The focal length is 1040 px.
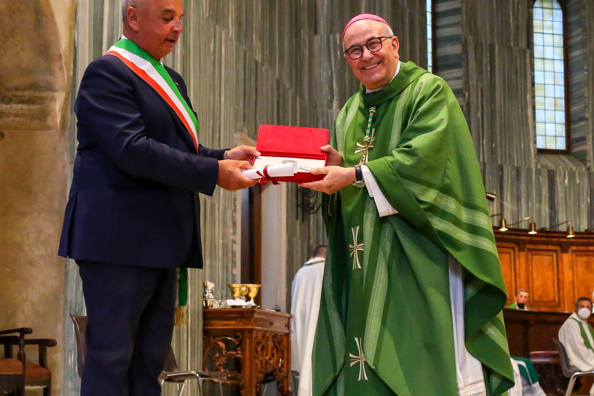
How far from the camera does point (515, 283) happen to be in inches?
666

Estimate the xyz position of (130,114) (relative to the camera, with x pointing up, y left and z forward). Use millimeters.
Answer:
(275, 548, 3419)

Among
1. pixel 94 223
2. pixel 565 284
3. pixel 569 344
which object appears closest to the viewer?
pixel 94 223

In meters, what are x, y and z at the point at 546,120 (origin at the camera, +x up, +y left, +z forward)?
(1.42, -4.55, 19.18)

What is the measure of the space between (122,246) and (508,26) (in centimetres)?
1642

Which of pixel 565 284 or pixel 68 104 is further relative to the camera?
pixel 565 284

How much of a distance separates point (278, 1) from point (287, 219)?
252cm

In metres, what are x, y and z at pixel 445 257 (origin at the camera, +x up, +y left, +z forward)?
(-0.21, -0.52, 3.69)

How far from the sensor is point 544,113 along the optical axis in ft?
62.9

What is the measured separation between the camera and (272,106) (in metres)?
11.6

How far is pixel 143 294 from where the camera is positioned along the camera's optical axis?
342 cm

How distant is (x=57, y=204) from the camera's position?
762cm

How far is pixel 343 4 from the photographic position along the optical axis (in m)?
14.5

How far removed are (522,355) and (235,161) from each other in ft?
36.1

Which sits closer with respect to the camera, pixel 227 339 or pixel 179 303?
pixel 179 303

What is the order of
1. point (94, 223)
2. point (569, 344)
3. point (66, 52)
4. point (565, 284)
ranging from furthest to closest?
point (565, 284) > point (569, 344) > point (66, 52) > point (94, 223)

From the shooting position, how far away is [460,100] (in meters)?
17.9

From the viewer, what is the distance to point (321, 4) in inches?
544

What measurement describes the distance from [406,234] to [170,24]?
1.09m

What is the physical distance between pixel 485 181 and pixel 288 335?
9349 millimetres

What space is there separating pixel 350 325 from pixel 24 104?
4711mm

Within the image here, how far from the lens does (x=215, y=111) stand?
29.5 ft

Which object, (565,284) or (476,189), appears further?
(565,284)
